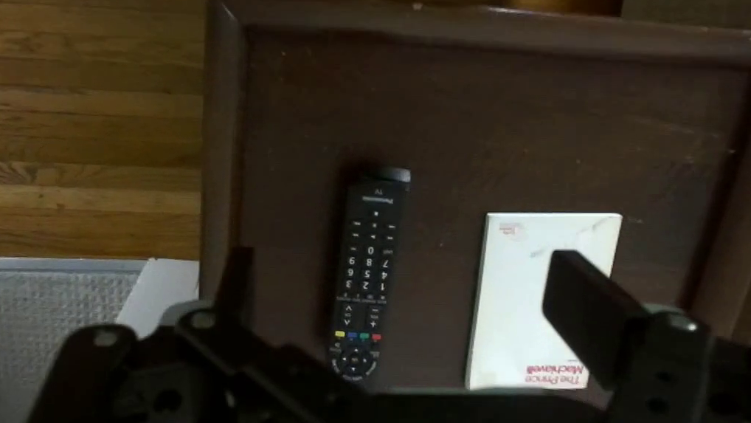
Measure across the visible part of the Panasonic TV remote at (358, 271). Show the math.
Physical size ≈ 4.5 cm
Edge pixels: (337, 268), (390, 277)
Size in pixels = √((390 − 337)² + (277 − 268)²) = 54 px
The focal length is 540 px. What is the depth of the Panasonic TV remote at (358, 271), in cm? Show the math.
Distance from the camera = focal length × physical size / size in pixels = 540 × 4.5 / 54 = 45.0 cm
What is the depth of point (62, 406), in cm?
8.8
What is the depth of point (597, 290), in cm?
13.4
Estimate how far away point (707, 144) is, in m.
0.478
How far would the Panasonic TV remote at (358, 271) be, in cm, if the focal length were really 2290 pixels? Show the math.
Distance from the camera = focal length × physical size / size in pixels = 2290 × 4.5 / 54 = 190.8 cm
